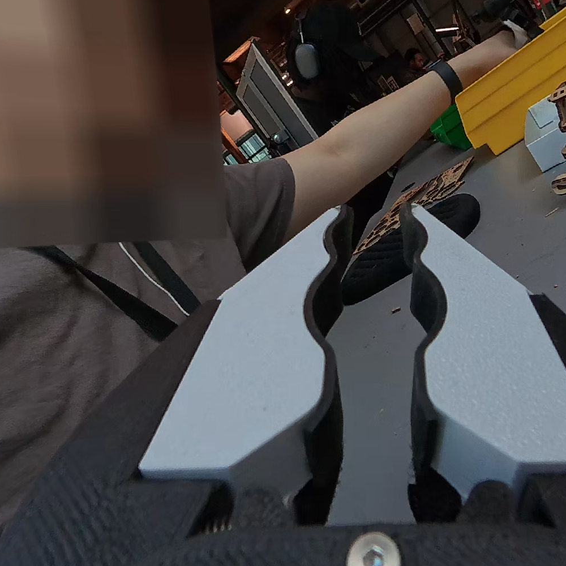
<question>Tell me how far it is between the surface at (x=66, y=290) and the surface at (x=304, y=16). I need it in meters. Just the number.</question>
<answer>1.114</answer>
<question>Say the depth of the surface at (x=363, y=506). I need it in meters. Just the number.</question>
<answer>0.233</answer>
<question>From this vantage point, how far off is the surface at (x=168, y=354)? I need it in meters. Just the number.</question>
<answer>0.089</answer>
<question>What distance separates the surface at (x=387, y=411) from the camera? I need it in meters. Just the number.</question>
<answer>0.284</answer>
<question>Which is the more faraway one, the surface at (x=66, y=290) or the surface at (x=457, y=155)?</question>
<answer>surface at (x=457, y=155)</answer>
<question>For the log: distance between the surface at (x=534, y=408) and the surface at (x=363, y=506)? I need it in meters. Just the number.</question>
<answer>0.190</answer>
